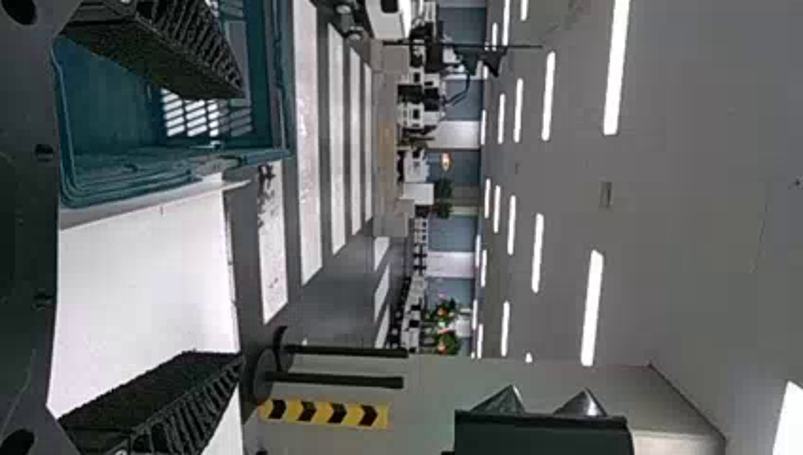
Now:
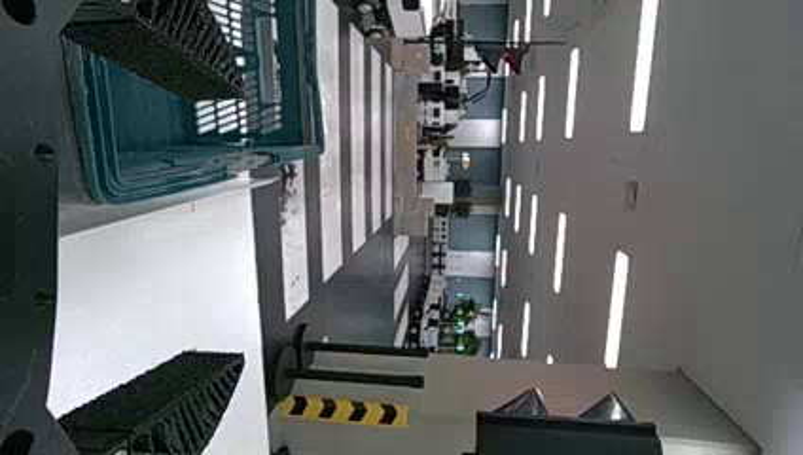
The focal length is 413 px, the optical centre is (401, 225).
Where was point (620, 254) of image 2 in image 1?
[595, 254]
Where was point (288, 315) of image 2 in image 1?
[267, 318]
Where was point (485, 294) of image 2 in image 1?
[466, 295]
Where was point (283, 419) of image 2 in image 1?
[261, 424]
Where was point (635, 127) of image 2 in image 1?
[608, 130]
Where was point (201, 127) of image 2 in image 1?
[170, 130]
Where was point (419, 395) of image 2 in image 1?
[399, 395]
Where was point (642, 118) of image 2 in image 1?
[616, 120]
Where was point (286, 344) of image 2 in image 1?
[265, 347]
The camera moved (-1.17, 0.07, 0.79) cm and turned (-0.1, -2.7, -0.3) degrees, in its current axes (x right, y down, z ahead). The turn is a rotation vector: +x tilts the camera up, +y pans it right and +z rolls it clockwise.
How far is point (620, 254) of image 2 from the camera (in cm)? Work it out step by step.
In image 1: (595, 254)
Lens distortion: small
Corrected for the turn = (595, 254) rotated by (0.1, 2.7, 0.3) degrees = (619, 255)
Disparity in x = 619 - 620 = -1 px, too small to triangulate
Estimated depth ≈ 399.8 cm
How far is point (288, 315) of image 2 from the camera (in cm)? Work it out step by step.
In image 1: (267, 318)
Lens distortion: small
Corrected for the turn = (267, 318) rotated by (0.1, 2.7, 0.3) degrees = (288, 315)
Disparity in x = 288 - 288 = 0 px, too small to triangulate
Estimated depth ≈ 264.0 cm
